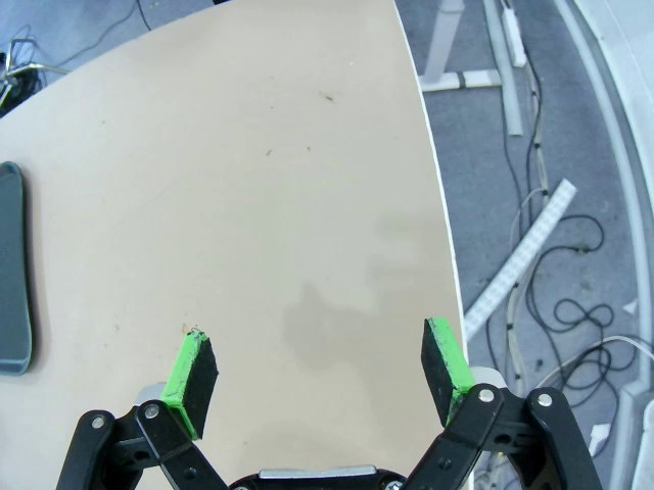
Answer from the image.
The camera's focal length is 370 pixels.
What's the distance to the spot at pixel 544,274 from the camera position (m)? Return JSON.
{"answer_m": 1.018}
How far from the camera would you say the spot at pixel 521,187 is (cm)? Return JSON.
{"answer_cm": 105.6}
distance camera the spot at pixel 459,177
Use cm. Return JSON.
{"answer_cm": 109.4}
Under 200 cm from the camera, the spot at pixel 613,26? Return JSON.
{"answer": true}
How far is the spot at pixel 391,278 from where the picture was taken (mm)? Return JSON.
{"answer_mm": 264}
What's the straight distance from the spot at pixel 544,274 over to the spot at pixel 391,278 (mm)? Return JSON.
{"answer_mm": 973}
